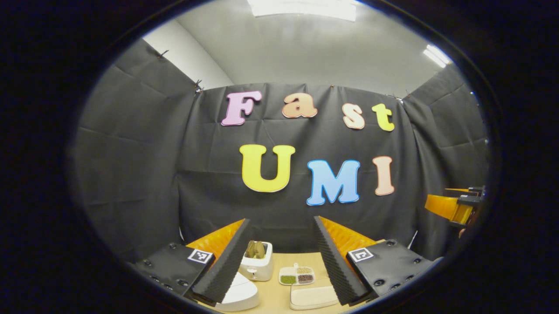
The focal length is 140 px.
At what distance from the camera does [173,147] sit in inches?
31.96

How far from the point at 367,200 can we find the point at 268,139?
0.822m

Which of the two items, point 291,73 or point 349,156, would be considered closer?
point 349,156

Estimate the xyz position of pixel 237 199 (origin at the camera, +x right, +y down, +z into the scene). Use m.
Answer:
(-0.275, 0.301, 0.840)

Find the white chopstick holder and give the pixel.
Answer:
(257, 266)

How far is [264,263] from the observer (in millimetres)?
433

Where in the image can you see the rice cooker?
(238, 296)

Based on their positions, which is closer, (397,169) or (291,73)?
(397,169)

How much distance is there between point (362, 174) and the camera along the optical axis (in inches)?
31.77

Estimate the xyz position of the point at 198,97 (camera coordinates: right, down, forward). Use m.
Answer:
(-0.744, -0.644, 0.992)

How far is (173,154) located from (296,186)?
0.923 meters

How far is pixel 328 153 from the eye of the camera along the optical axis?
86.2 cm

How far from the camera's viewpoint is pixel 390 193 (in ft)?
2.463

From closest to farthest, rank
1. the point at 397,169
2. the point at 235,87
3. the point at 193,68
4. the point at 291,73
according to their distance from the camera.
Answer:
the point at 397,169, the point at 235,87, the point at 193,68, the point at 291,73

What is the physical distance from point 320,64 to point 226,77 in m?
1.732

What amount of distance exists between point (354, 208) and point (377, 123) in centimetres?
75.1

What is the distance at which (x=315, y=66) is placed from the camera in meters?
1.805

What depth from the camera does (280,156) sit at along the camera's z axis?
87.8 centimetres

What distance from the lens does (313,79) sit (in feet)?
6.942
